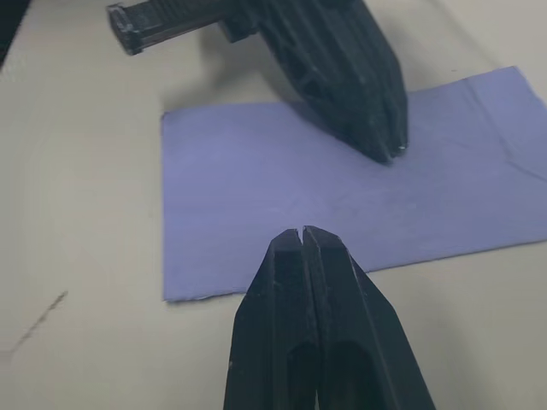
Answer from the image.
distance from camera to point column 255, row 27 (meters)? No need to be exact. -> 0.11 m.
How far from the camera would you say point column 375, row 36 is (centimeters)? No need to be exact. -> 11 cm.
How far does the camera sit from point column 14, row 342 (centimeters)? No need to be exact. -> 10 cm.
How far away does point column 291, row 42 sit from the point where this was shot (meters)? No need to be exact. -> 0.11 m.
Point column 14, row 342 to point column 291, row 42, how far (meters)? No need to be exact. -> 0.13 m.
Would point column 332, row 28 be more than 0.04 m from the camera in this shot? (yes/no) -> Yes.
